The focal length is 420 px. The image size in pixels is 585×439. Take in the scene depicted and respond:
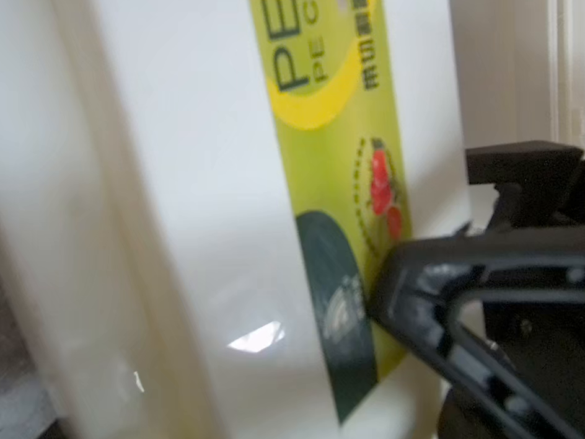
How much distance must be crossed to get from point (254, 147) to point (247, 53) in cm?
1.3

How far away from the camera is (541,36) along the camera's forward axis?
25.4 cm

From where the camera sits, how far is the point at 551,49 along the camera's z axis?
10.08 inches

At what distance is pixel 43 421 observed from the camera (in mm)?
122

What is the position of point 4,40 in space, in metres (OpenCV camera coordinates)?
(-0.034, -0.020, 0.046)

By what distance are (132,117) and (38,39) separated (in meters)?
0.01

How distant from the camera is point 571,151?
0.14 metres

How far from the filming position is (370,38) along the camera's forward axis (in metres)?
0.07

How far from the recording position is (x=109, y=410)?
73mm

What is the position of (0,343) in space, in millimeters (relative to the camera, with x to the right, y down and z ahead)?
(-79, 31, 111)

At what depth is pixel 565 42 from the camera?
278 mm

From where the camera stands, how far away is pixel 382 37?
0.250 ft

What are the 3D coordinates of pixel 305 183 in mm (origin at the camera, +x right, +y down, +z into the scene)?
(2, -6, 69)

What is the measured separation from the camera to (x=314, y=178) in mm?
70

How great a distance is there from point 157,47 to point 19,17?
0.054 ft
